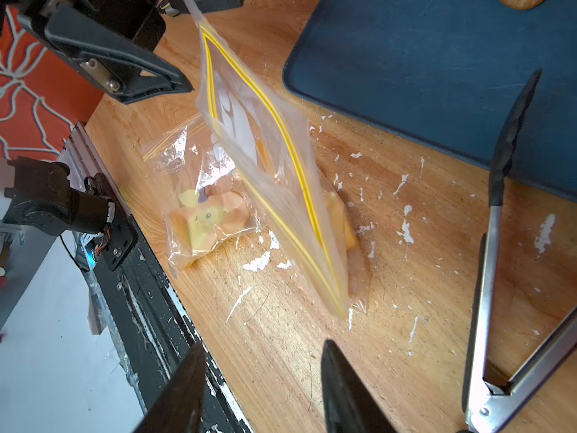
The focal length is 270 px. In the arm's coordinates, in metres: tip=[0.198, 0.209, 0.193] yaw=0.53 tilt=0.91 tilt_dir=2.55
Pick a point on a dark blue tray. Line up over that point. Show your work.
Dark blue tray: pixel (412, 53)
Going straight down, the gripper lands at: (363, 322)
Gap right in the image: about 0.077 m
Gap up in the image: about 0.240 m
Image right, in the arm's axes = (cos(yaw), sin(yaw)) = (cos(0.53), sin(0.53)) = (0.863, 0.506)
Image up, in the arm's axes = (-sin(yaw), cos(yaw)) = (-0.506, 0.863)
Move = gap right * image right + gap up * image up = 0.077 * (0.863, 0.506) + 0.240 * (-0.506, 0.863) = (-0.055, 0.246) m
New position = tip + move = (0.198, 0.209) + (-0.055, 0.246) = (0.143, 0.455) m
Length of the move = sqrt((-0.055)^2 + 0.246^2) = 0.252 m
Lined up before the move (within 0.02 m)? 0.252 >= 0.02, so no
